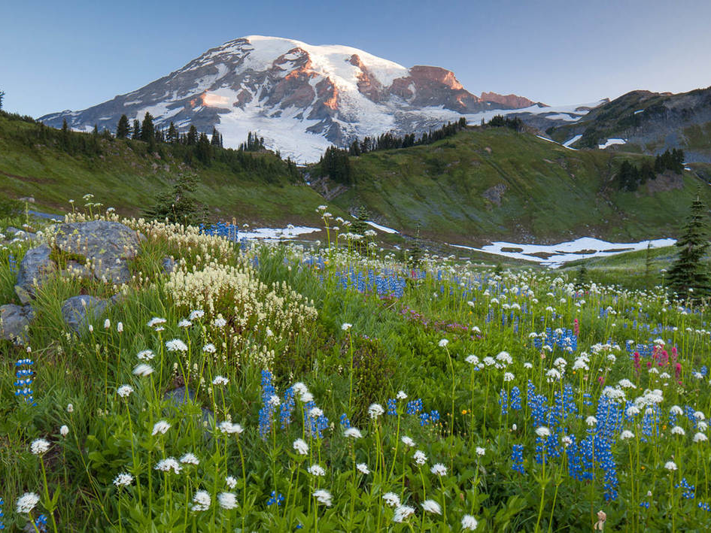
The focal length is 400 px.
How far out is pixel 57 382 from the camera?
3952 millimetres

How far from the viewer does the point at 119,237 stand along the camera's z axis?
23.9ft

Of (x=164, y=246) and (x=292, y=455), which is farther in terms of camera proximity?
(x=164, y=246)

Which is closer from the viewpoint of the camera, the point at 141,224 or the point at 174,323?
the point at 174,323

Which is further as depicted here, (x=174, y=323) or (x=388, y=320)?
(x=388, y=320)

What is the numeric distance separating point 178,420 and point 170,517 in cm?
103

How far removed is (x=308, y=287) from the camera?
702cm

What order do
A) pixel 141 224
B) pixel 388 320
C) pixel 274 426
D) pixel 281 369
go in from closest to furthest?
1. pixel 274 426
2. pixel 281 369
3. pixel 388 320
4. pixel 141 224

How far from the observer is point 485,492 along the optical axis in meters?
3.54

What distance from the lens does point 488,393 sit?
4.86 meters

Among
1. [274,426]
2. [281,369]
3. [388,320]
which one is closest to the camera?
[274,426]

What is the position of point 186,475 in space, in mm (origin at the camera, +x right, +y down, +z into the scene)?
(-986, 1237, 2460)

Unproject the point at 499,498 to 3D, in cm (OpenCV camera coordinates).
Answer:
(130, 207, 352)

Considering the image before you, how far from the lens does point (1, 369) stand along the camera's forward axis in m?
4.19

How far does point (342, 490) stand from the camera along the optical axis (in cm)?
305

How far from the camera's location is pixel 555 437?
3.46 meters

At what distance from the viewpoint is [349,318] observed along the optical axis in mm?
6140

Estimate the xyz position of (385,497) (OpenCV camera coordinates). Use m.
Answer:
(0.18, 1.33, 2.31)

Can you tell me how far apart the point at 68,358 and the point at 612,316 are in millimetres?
11479

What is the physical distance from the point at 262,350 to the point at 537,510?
313cm

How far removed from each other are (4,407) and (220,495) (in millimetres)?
2345

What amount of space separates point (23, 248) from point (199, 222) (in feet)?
17.0

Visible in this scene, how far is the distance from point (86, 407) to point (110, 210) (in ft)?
16.7
